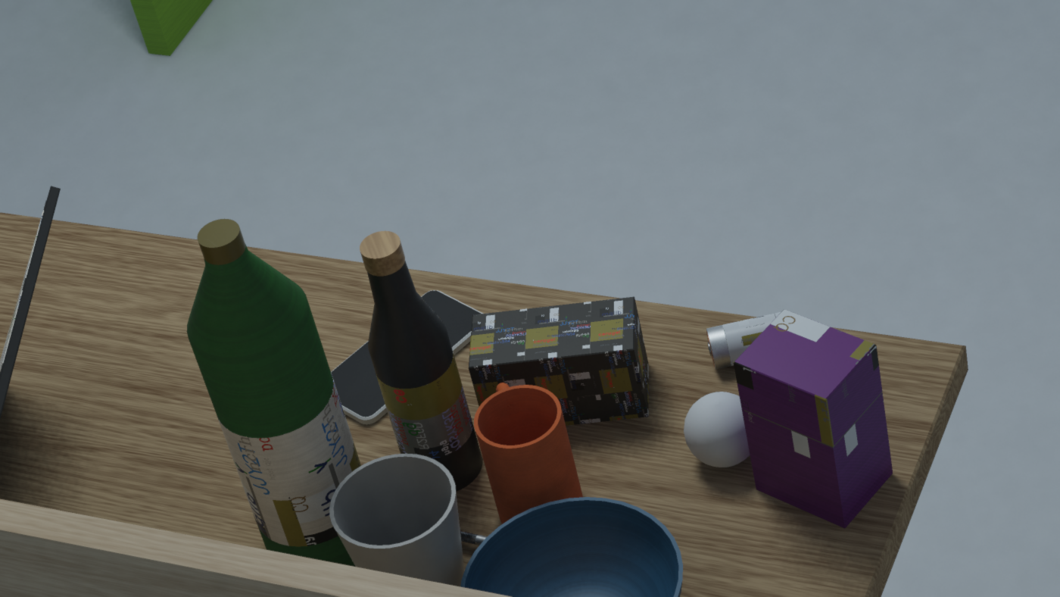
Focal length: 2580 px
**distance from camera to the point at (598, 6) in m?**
3.62 meters

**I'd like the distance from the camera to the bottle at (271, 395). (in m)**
1.81 meters

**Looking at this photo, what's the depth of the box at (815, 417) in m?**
1.82 meters

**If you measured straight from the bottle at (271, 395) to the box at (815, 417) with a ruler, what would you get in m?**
0.38 meters

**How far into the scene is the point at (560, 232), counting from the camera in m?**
3.27 meters

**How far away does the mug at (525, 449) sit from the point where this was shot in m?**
1.87 meters

